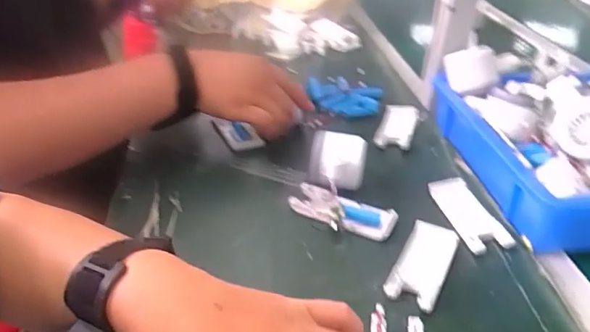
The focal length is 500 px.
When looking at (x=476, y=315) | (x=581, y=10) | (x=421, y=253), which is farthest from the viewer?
(x=581, y=10)

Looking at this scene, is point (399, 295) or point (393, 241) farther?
point (393, 241)

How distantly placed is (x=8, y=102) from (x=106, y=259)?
31.0cm

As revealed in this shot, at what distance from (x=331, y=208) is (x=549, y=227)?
0.206m

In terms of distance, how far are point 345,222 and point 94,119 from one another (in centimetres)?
29.5

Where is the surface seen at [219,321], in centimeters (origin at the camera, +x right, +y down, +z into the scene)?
(-4.0, 8.3, 26.7)

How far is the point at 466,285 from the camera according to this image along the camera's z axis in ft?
1.461

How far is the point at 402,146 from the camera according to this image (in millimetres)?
631

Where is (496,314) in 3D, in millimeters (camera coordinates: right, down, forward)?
(169, 124, 418)

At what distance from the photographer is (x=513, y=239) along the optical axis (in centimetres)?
47.7

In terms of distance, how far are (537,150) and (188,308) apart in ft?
1.367

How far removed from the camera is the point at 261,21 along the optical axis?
3.055 feet

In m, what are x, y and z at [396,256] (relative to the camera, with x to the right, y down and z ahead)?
(0.095, 0.085, 0.467)

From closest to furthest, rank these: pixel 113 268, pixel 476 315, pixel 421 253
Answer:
pixel 113 268 → pixel 476 315 → pixel 421 253

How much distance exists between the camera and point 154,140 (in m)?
0.624

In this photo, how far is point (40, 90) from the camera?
0.514 meters

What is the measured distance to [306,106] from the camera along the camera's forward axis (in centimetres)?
62.5

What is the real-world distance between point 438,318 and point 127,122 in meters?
0.385

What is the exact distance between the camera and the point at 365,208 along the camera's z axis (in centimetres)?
51.9

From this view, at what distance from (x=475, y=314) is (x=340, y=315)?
0.169m

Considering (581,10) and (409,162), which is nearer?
(409,162)

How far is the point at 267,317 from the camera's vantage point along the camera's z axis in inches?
10.97

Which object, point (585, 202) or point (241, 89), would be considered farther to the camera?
point (241, 89)
